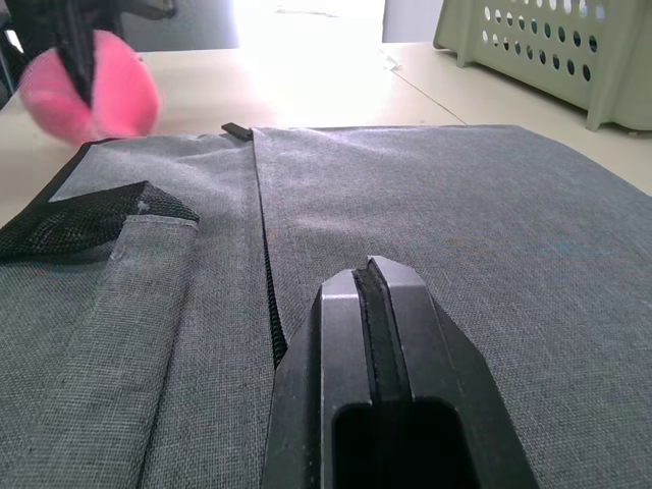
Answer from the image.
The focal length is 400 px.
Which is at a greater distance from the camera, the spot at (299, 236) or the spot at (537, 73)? The spot at (537, 73).
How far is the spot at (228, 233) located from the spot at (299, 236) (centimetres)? ~2.7 cm.
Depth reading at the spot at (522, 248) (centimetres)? ~15.1 cm.
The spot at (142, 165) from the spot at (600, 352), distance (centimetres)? ~20.7 cm.
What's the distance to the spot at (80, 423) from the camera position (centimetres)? ~8.3 cm.
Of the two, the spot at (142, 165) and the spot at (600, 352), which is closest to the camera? The spot at (600, 352).
